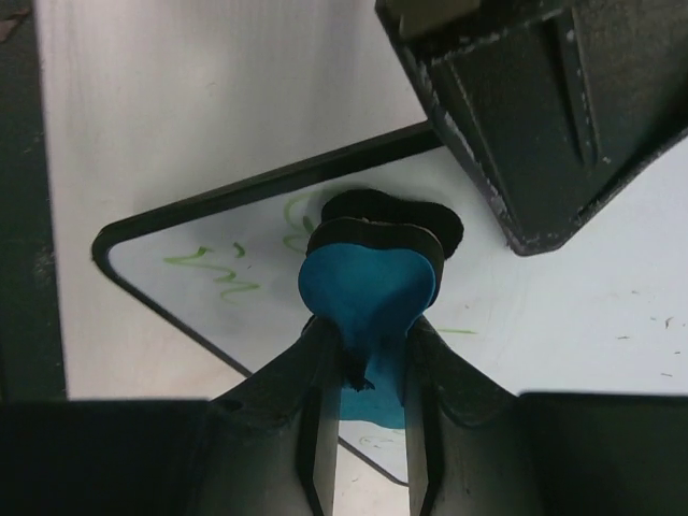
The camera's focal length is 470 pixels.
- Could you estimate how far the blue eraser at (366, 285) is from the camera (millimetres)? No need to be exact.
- Somewhere near 116 millimeters.
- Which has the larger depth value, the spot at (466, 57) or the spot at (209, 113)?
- That would be the spot at (209, 113).
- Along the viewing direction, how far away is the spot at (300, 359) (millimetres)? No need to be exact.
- Close to 98 millimeters.
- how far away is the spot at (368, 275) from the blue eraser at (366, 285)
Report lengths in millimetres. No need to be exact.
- They're about 3 millimeters apart.
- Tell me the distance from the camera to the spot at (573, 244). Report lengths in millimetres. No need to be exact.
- Around 134 millimeters.
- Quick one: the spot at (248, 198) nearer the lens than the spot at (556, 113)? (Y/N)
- N
